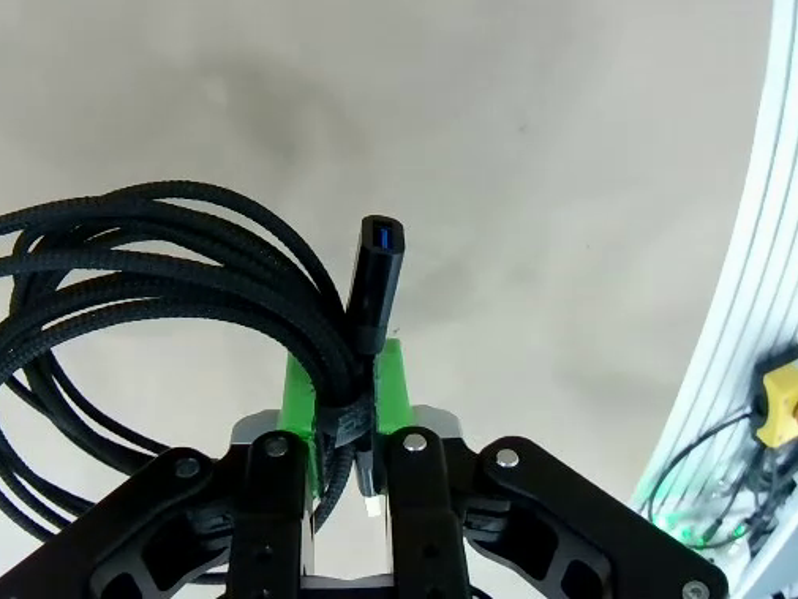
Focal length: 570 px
**Looking at this photo, what's the depth of the chunky black plug at (376, 267)?
(a) 22cm
(b) 13cm
(c) 7cm
(d) 39cm**
b

**how big is the chunky black plug at (376, 267) lengthwise
(a) 3cm
(b) 5cm
(c) 8cm**
a

